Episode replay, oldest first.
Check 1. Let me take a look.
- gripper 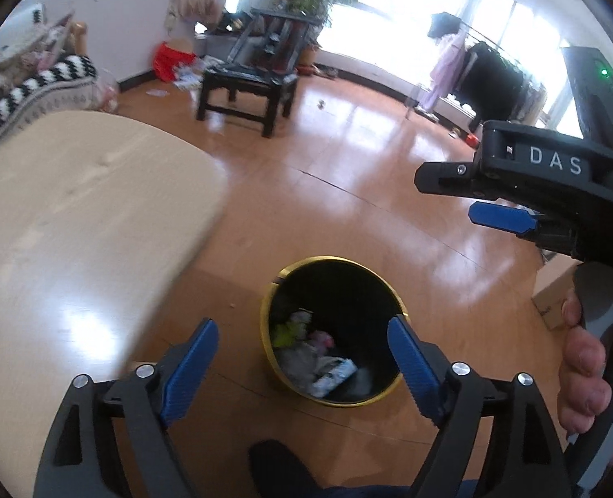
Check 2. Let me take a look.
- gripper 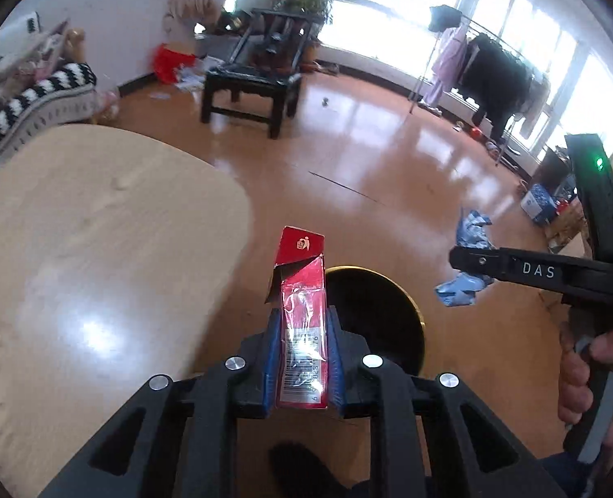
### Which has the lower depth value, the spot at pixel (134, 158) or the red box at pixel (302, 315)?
The closer one is the red box at pixel (302, 315).

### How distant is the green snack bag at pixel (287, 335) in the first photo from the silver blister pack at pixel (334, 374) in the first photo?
My estimate is 5.2 inches.

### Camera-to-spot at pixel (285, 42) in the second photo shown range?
It's 41.3 inches away.

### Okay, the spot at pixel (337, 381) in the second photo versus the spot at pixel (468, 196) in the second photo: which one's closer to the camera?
The spot at pixel (337, 381) in the second photo is closer.

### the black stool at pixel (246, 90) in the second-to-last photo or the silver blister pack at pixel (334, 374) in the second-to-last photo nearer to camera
Looks like the silver blister pack.

